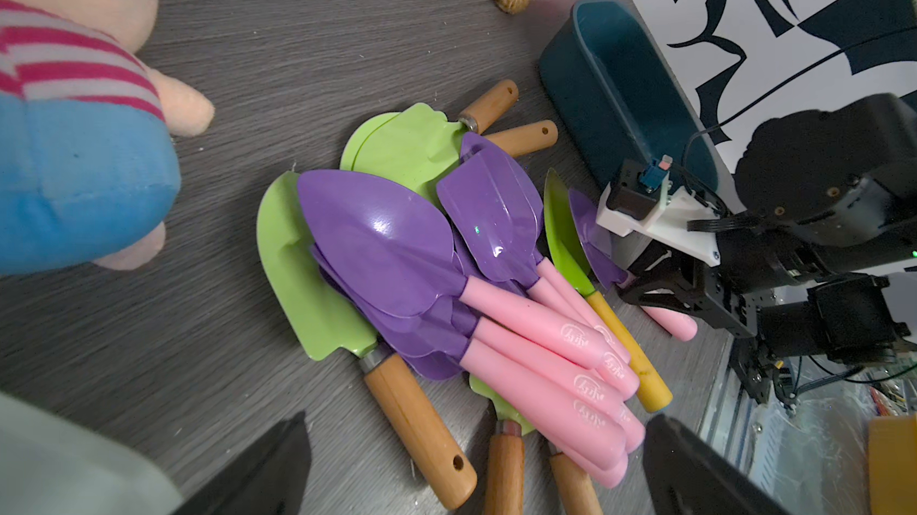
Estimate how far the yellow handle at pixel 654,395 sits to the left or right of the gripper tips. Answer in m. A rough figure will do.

Right: 0.15 m.

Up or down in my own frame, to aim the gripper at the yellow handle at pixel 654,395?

Down.

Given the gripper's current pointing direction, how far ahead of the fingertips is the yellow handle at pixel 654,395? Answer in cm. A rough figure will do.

14 cm.

